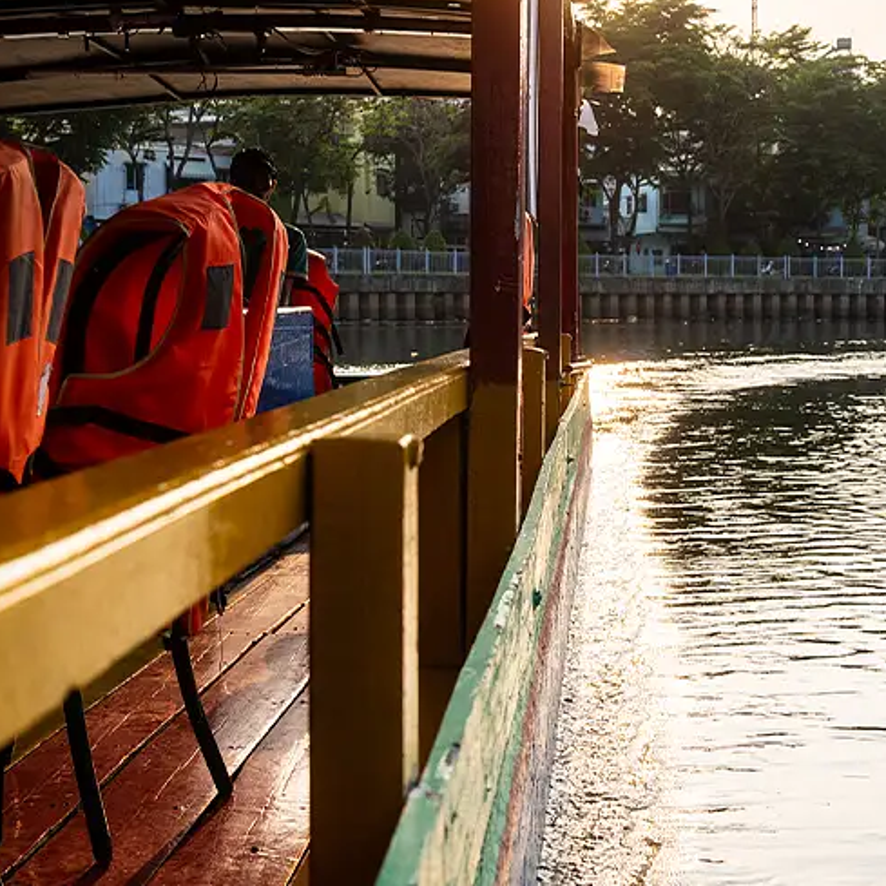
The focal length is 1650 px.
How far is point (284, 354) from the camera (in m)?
6.11
